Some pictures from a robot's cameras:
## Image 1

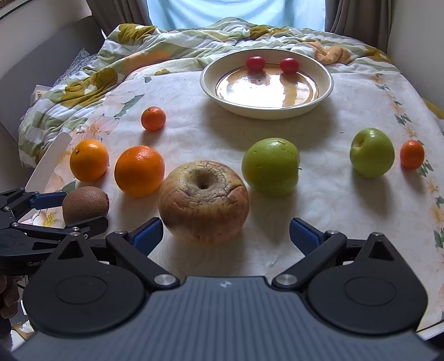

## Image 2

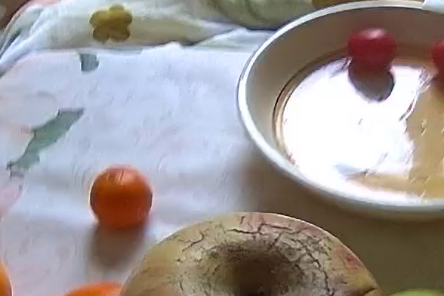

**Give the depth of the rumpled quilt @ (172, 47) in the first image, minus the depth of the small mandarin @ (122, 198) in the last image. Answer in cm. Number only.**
50

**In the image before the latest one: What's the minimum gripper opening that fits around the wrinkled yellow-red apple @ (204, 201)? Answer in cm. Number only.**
7

